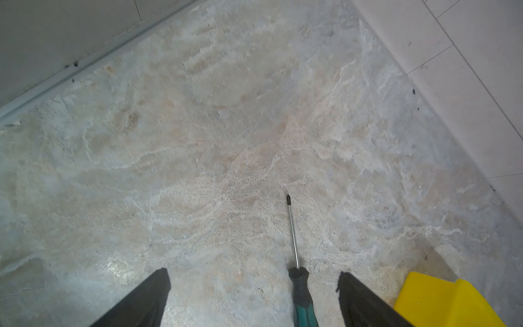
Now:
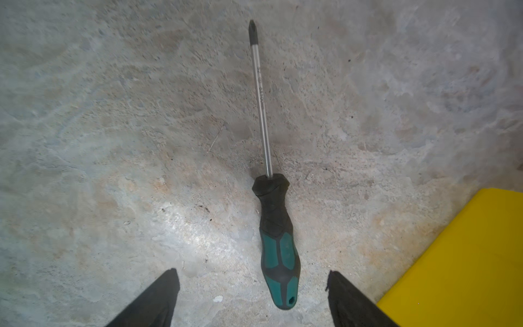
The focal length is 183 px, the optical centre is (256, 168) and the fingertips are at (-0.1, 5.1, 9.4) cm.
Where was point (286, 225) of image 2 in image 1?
[310, 299]
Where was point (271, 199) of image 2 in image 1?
[300, 282]
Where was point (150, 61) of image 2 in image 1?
[241, 210]
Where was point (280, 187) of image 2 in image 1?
[305, 275]
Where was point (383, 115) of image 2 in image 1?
[349, 231]
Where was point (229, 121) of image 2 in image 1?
[275, 237]
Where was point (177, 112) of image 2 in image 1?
[251, 234]
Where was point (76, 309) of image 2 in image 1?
out of view
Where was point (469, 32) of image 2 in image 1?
[379, 191]
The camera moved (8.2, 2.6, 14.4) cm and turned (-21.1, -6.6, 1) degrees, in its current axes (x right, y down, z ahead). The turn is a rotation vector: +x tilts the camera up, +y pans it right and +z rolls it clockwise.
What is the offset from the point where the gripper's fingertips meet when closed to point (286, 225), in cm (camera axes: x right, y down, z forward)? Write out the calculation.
Match in image 1: (310, 299)
Lens distortion: small
With the camera's turn undone = (310, 299) rotated by (21.1, 6.6, -1) degrees = (324, 217)
Disparity in x = 324 - 286 = 38 px
Pixels from centre = 324 - 256 = 68 px
Depth = (focal length × move right - pixels from centre × move ahead) / disparity = (183 × 8.2 - 68 × 14.4) / 38 = (1500.6 - 979.2) / 38 = 521.4 / 38 = 13.7 cm
Right of the camera ≈ 2.2 cm
Down from the camera ≈ 4.0 cm
From the fingertips = (right, down, depth) - fingertips = (2.2, 4.0, 13.7) - (-0.1, 5.1, 9.4) = (2.3, -1.1, 4.3) cm
Would closing now pinch that exact spot? no
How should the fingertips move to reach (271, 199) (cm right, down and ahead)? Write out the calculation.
Match in image 1: (300, 282)
Lens distortion: small
With the camera's turn undone = (300, 282) rotated by (21.1, 6.6, -1) degrees = (317, 204)
Disparity in x = 317 - 271 = 46 px
Pixels from centre = 317 - 256 = 61 px
Depth = (focal length × move right - pixels from centre × move ahead) / disparity = (183 × 8.2 - 61 × 14.4) / 46 = (1500.6 - 878.4) / 46 = 622.2 / 46 = 13.5 cm
Right of the camera ≈ 1.1 cm
Down from the camera ≈ 2.1 cm
From the fingertips = (right, down, depth) - fingertips = (1.1, 2.1, 13.5) - (-0.1, 5.1, 9.4) = (1.2, -3.0, 4.1) cm
Would closing now pinch that exact spot? no
